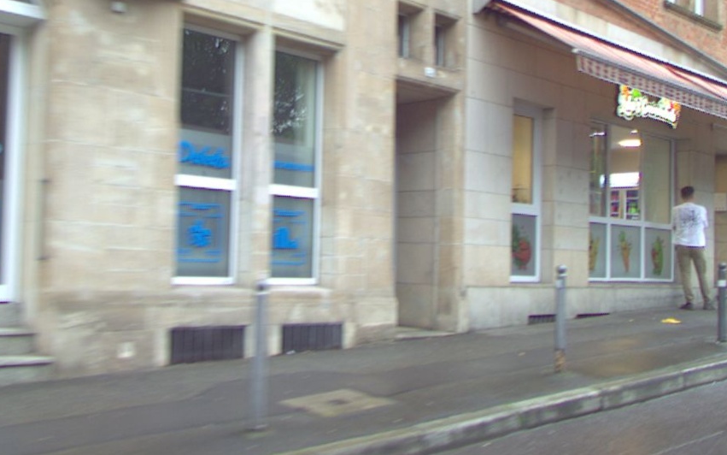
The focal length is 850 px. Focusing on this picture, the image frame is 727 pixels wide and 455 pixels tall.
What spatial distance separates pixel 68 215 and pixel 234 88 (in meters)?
2.28

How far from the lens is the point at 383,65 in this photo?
364 inches

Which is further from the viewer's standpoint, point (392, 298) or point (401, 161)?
point (401, 161)

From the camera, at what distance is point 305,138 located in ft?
29.1

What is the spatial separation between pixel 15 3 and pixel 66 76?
70 cm

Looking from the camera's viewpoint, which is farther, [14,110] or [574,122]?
[574,122]

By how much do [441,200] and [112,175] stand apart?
471 centimetres

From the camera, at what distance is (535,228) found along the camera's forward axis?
38.9ft

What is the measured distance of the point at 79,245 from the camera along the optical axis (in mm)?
6533

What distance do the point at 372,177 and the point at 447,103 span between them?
179 centimetres

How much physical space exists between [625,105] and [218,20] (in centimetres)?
744

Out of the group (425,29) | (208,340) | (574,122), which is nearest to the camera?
(208,340)

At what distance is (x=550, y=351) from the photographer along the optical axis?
8.86 meters

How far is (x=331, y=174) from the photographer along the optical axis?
8837 mm

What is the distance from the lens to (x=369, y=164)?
9.07m

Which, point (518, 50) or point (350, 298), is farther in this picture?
point (518, 50)

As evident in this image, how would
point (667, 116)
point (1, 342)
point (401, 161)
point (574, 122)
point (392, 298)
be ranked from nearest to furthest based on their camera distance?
point (1, 342) < point (392, 298) < point (401, 161) < point (574, 122) < point (667, 116)

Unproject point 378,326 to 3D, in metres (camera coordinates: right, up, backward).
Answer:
(0.12, -1.00, -9.04)

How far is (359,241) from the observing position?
8.97m

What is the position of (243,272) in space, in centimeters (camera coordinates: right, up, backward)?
(-115, -41, -802)

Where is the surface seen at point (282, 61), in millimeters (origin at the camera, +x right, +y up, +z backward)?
(-980, 1917, -10097)

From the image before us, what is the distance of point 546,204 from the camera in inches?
470

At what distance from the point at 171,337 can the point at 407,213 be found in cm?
409
